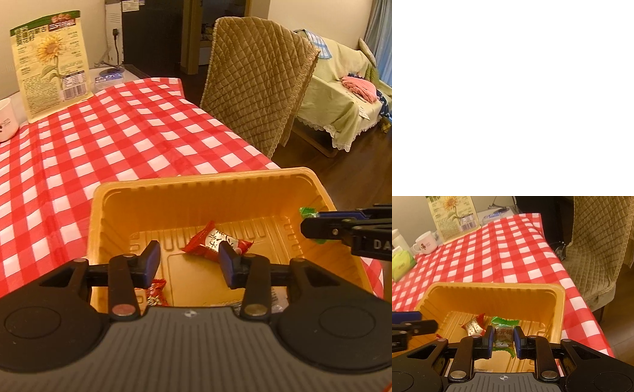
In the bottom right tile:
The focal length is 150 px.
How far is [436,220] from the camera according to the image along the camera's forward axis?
57.1 centimetres

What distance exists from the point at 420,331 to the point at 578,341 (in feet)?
0.729

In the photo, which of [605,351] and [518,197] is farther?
[518,197]

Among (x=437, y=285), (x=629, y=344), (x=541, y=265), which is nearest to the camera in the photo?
(x=437, y=285)

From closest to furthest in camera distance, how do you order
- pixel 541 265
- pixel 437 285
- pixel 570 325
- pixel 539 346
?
pixel 539 346
pixel 570 325
pixel 437 285
pixel 541 265

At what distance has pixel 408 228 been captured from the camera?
1132 mm

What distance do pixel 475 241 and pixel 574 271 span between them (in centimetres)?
52.9

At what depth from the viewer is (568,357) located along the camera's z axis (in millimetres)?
76

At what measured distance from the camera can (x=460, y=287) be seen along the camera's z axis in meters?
0.276

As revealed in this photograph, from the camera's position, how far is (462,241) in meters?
0.586

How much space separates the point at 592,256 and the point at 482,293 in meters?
0.740

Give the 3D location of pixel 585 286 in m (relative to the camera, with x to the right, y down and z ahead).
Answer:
(0.355, -0.038, 0.706)

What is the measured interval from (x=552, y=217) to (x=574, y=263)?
0.393 meters

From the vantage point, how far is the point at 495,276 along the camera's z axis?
36.8 cm

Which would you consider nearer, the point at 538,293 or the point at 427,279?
the point at 538,293

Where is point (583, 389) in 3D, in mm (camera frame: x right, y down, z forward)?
(27, 36, 46)

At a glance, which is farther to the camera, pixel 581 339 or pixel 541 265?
pixel 541 265

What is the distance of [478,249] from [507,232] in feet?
0.404

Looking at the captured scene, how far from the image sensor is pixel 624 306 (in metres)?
0.982

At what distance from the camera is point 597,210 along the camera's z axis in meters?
0.585

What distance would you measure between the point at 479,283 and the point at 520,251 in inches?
7.96

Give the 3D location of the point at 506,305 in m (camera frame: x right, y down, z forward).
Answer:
(-0.011, 0.019, 0.262)

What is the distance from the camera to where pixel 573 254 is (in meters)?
0.864
